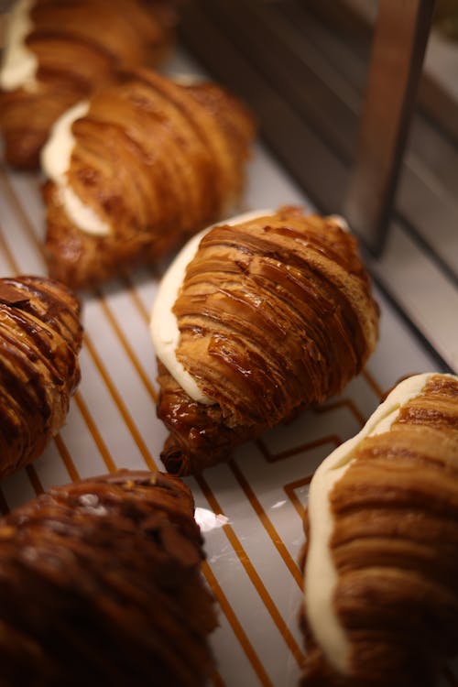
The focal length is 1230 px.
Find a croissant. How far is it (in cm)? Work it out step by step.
Location: (257, 330)
Edge pixels: (162, 458), (338, 220)
Size in pixels = √((338 - 162)² + (458 - 220)²) = 296 px
Physical size ≈ 13.5 cm
Distance from the camera = focal length · physical size / size in pixels = 1230 · 13.5 / 296 = 56.1 cm
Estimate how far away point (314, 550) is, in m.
0.507
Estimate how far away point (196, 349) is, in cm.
55.9
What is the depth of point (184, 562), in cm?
49.2
